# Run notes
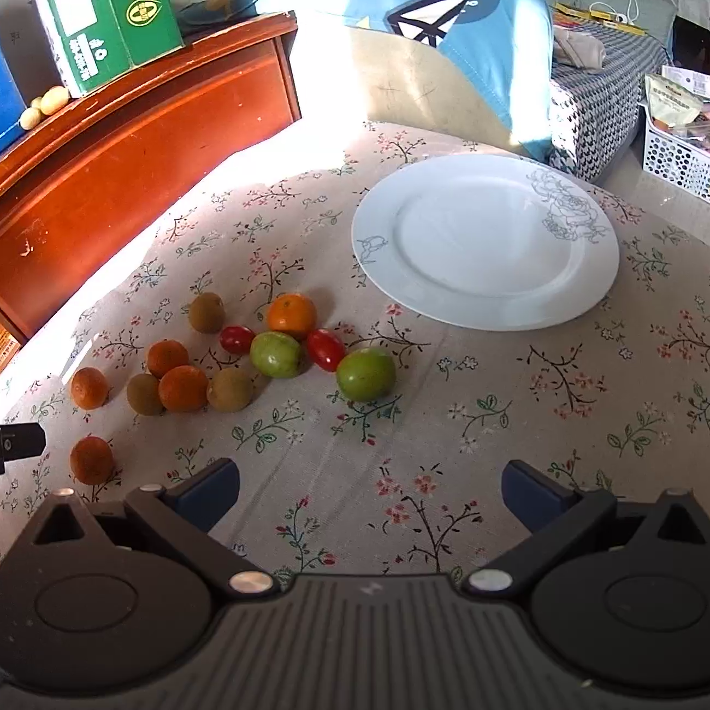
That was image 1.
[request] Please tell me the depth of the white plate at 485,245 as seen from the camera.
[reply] Close to 28.5 cm.
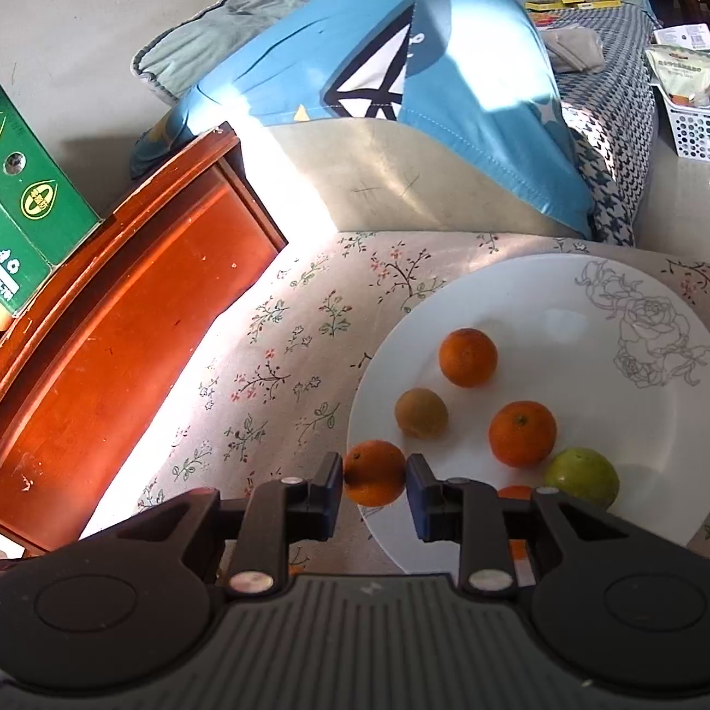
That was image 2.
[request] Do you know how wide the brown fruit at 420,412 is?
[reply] About 2.8 cm across.
